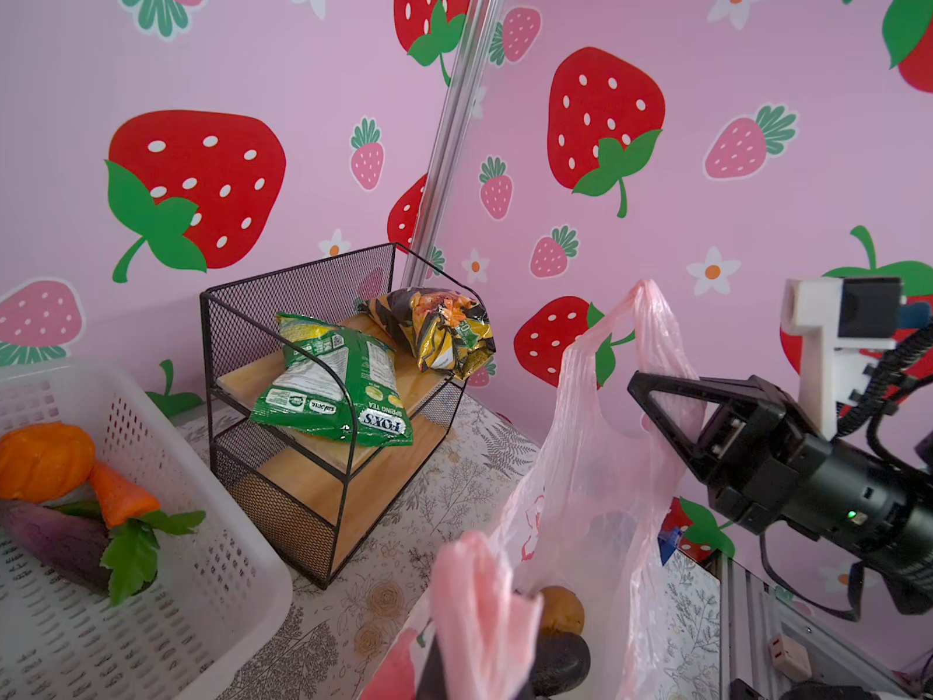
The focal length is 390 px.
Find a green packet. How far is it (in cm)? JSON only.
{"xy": [305, 404], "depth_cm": 32.9}
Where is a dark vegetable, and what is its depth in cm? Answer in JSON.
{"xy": [65, 541], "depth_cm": 32.8}
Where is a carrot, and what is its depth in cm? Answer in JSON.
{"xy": [126, 501], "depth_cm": 34.4}
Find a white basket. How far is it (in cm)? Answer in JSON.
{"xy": [25, 635], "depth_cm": 30.4}
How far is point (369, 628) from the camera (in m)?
0.398
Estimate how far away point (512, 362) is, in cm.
76.9
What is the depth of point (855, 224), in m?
0.465
